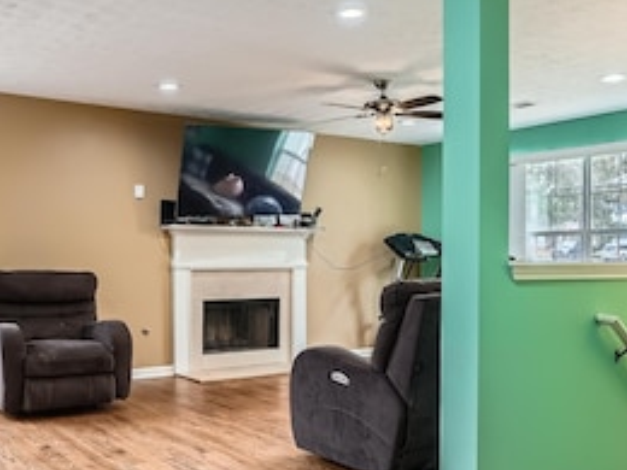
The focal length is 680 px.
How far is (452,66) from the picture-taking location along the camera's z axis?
2908 mm

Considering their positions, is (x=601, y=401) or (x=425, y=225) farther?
(x=425, y=225)

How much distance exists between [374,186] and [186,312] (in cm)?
289

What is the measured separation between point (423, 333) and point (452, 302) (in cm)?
46

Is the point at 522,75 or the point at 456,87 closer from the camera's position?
the point at 456,87

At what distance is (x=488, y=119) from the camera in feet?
9.22

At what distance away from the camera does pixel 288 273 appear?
22.8 ft

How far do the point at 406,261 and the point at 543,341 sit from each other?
16.2ft

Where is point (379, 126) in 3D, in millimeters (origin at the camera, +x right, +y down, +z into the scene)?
(452, -780, 5140)

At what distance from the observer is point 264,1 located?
3.71m

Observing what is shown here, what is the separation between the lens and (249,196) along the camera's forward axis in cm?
665

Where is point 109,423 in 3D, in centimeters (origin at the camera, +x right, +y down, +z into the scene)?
(-136, 125, 431)

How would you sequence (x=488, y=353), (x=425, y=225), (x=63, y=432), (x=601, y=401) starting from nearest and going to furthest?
(x=488, y=353) < (x=601, y=401) < (x=63, y=432) < (x=425, y=225)

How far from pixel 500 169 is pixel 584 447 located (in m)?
1.36

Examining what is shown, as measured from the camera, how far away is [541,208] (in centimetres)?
729

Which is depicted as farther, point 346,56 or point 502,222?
point 346,56

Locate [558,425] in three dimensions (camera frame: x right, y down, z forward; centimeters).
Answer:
(104, 83, 307)

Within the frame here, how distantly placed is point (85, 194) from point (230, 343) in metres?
2.00

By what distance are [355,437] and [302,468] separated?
0.34 metres

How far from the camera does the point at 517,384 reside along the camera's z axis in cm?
287

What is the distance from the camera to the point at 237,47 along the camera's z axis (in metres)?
4.44

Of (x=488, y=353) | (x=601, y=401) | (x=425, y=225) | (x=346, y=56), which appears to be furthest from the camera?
(x=425, y=225)

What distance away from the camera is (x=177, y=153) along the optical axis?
6.37 m
